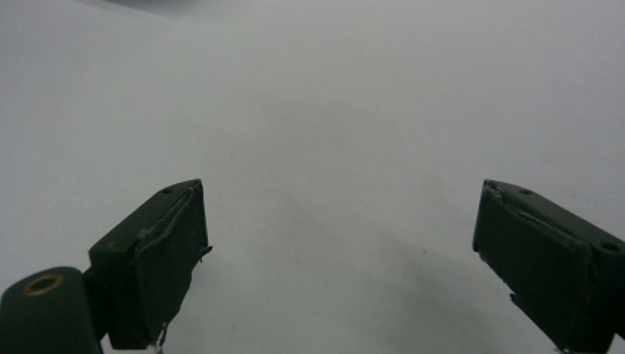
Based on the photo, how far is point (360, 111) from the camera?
0.160m

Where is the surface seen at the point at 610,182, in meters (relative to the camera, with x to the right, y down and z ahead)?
(0.134, 0.002, 0.143)

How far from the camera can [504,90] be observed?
6.70 inches

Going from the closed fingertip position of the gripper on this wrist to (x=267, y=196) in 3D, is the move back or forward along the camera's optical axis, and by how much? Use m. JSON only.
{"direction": "forward", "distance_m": 0.023}

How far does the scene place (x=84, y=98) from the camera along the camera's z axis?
162 millimetres

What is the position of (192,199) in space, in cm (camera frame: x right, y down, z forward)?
(-3.1, 0.6, 8.3)

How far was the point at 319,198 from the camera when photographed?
0.444 feet

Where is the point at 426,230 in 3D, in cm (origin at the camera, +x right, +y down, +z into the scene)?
(4.6, 2.2, 12.9)

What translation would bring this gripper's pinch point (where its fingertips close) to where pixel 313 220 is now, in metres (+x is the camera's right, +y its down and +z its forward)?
(-0.008, 0.011, 0.018)

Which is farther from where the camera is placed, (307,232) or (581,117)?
(581,117)

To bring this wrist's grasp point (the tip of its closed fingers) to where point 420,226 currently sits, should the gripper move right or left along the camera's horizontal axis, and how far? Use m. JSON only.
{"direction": "right", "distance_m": 0.035}

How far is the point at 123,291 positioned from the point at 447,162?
133mm

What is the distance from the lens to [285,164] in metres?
0.144

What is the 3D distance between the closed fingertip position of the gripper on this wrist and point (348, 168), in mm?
33

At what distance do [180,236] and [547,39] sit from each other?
23.3cm

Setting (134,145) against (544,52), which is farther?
(544,52)

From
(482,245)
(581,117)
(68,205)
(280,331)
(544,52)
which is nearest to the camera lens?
(482,245)

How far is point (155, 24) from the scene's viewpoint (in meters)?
0.192

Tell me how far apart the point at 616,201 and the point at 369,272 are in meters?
0.114

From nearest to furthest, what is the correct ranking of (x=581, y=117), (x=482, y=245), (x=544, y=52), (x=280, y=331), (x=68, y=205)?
(x=482, y=245)
(x=280, y=331)
(x=68, y=205)
(x=581, y=117)
(x=544, y=52)

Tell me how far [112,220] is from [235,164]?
2.12 inches

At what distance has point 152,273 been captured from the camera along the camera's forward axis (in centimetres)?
6.4

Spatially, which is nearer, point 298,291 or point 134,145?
point 298,291

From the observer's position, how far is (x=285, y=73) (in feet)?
0.567

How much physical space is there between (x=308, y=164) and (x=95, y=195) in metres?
0.092

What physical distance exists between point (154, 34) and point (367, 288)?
0.599 feet

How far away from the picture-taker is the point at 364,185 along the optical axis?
0.139m
